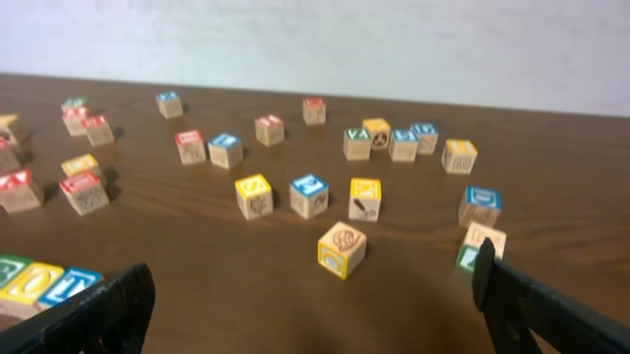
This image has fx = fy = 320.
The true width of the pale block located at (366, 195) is 1.2 inches.
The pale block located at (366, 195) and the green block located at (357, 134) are 4.9 inches apart.
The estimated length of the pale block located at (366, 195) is 1.7 inches.
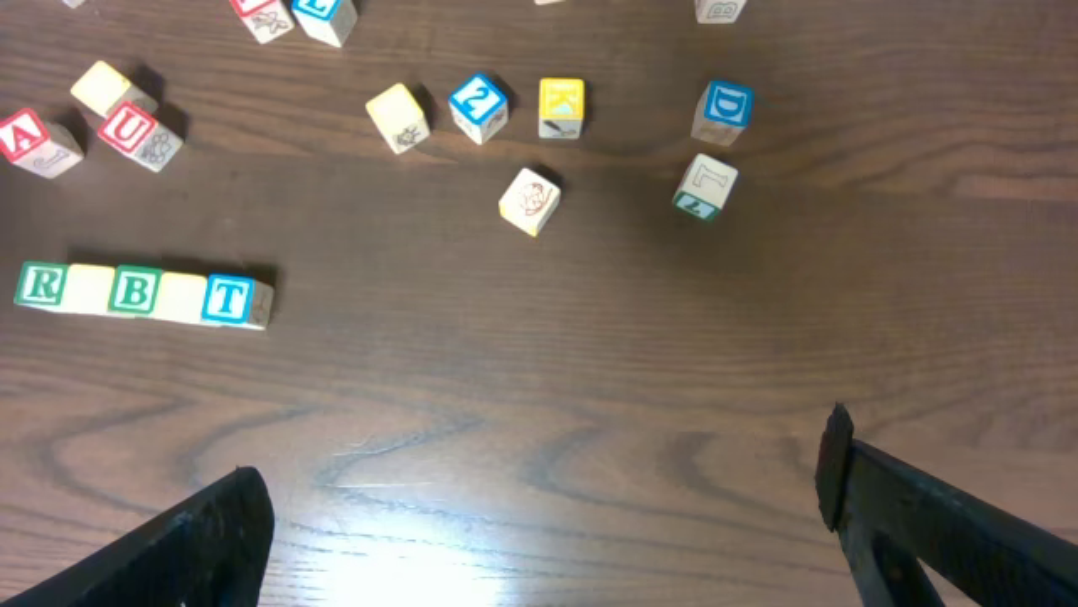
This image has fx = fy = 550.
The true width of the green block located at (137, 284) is 1.1 inches.
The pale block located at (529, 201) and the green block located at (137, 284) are 10.2 inches apart.
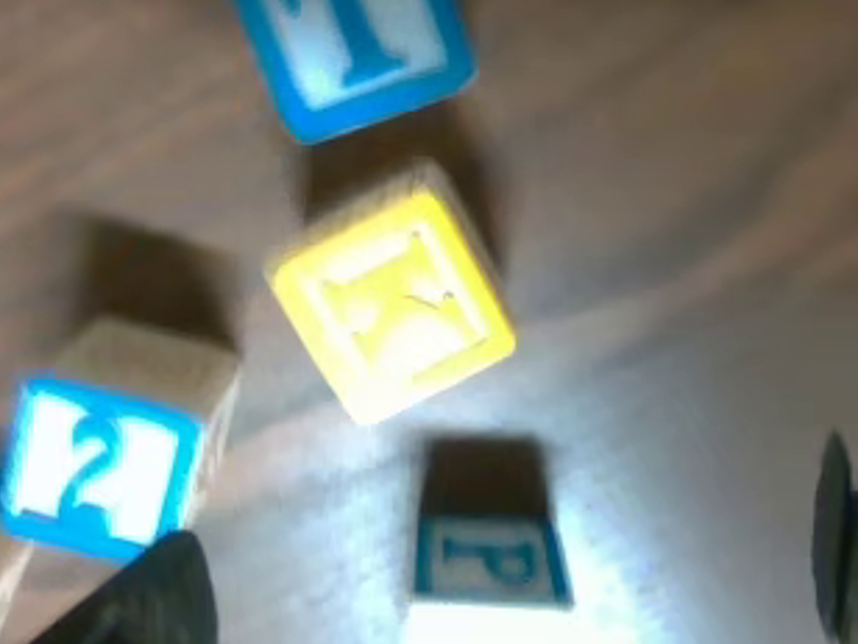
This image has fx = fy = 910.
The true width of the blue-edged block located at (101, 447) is 1.2 inches.
